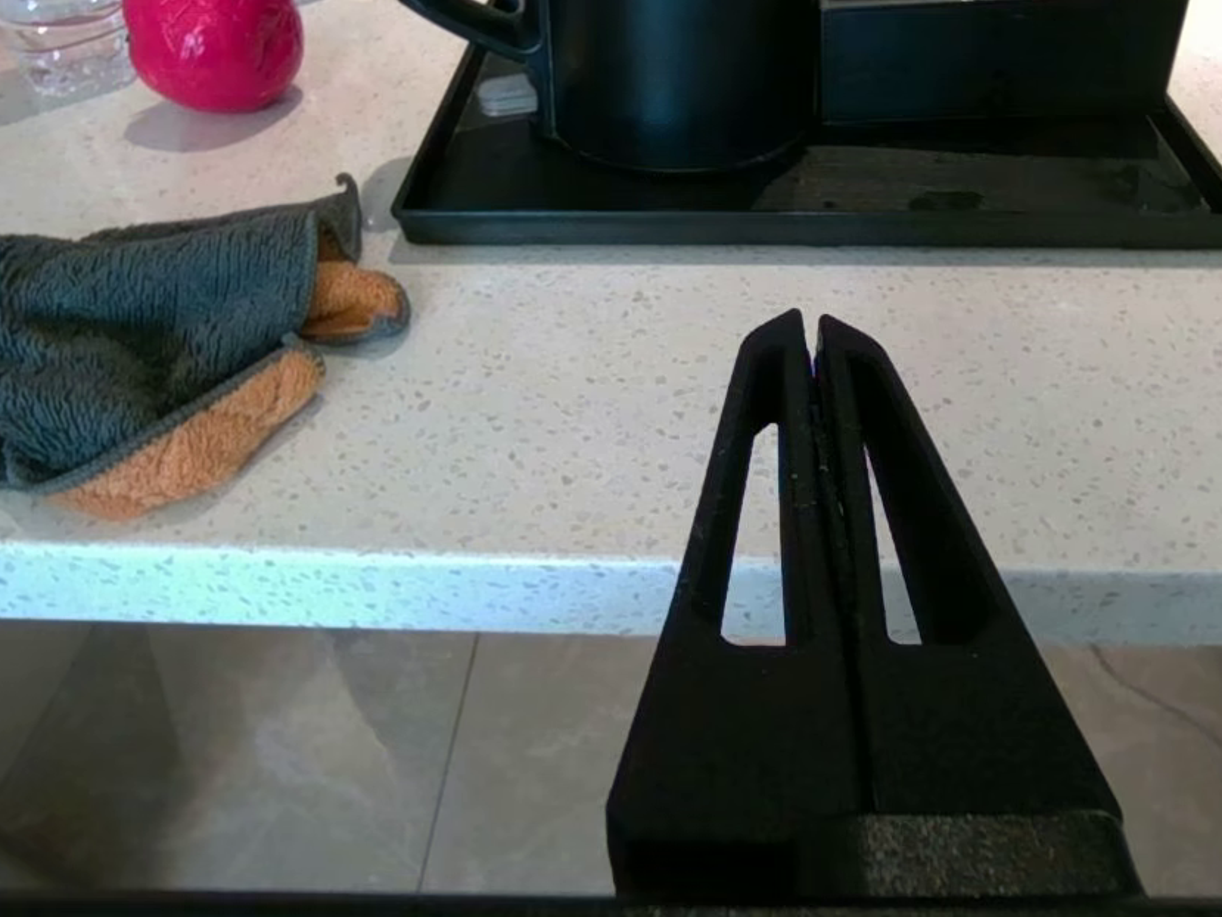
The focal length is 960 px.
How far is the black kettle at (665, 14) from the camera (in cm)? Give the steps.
Real size ~ 17.2 cm
Endpoints: (420, 14), (815, 14)
Apparent size = 815 - 420 = 395 px
Distance = focal length * real size / apparent size = 960 * 17.2 / 395 = 41.8 cm
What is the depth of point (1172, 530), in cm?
30.0
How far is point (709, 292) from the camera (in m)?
0.388
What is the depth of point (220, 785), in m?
1.129
